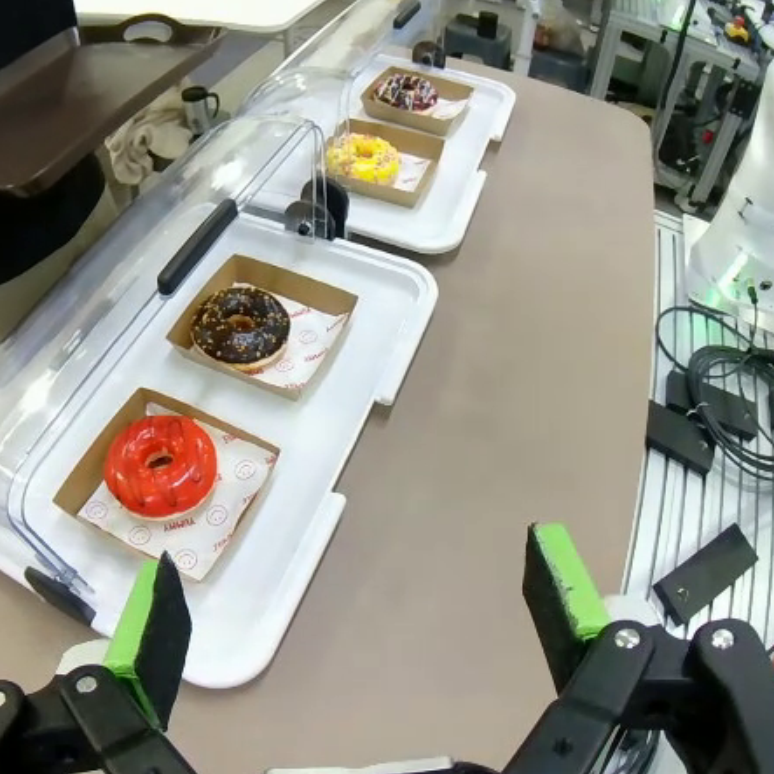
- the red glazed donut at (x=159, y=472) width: 8.9 cm.
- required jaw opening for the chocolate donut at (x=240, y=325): 8.9 cm.
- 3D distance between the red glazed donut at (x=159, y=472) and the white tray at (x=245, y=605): 12.3 cm.
